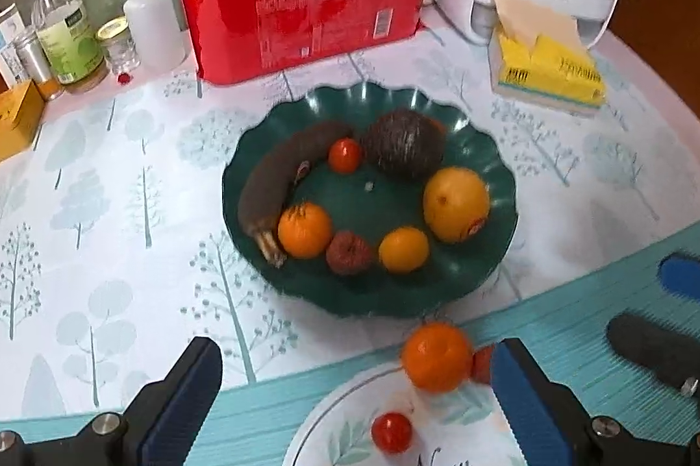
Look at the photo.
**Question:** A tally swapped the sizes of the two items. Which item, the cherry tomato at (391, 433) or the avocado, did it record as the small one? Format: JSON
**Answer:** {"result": "the avocado"}

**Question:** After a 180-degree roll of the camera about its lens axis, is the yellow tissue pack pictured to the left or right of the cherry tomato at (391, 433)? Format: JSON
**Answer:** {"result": "left"}

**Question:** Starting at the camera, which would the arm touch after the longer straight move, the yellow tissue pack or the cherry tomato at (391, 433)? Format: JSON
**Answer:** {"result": "the yellow tissue pack"}

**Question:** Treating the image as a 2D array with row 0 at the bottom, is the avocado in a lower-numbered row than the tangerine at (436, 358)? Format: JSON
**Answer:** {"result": "no"}

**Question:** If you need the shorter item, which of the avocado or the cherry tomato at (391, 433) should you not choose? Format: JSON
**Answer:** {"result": "the avocado"}

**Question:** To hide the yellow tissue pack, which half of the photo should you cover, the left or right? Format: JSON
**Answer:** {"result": "right"}

